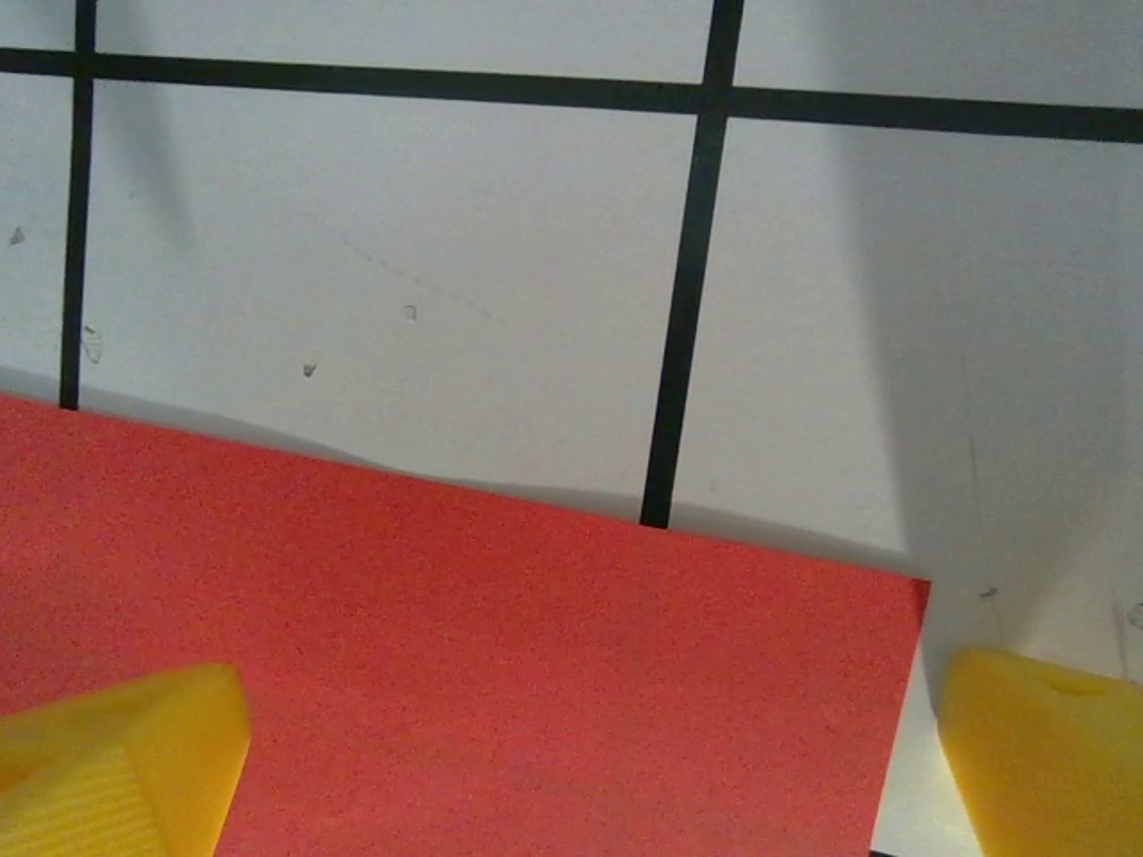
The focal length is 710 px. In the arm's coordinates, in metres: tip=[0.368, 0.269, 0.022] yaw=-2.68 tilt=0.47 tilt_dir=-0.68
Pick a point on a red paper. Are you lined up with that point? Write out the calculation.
Red paper: pixel (483, 673)
Going straight down, the gripper lands at: (599, 670)
Gap right in the picture ≈ -0.019 m
Gap up in the picture ≈ -0.002 m
Picture right, in the arm's axes = (cos(yaw), sin(yaw)) = (cos(-2.68), sin(-2.68)) = (-0.895, -0.445)
Picture up, in the arm's axes = (-sin(yaw), cos(yaw)) = (0.445, -0.895)
Move = gap right × picture right + gap up × picture up = -0.019 × (-0.895, -0.445) + (-0.002) × (0.445, -0.895) = (0.016, 0.010) m
New position = tip + move = (0.368, 0.269) + (0.016, 0.010) = (0.384, 0.279) m
Length of the move = √(0.016² + 0.010²) = 0.019 m
Lined up (within 0.02 m)? 0.019 < 0.02, so yes
